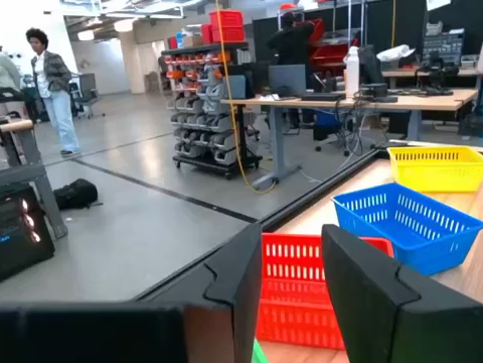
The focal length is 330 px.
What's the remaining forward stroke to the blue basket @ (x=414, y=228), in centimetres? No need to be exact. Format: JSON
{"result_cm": 31}
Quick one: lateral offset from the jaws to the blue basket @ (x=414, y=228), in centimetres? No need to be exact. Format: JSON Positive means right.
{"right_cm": 20}
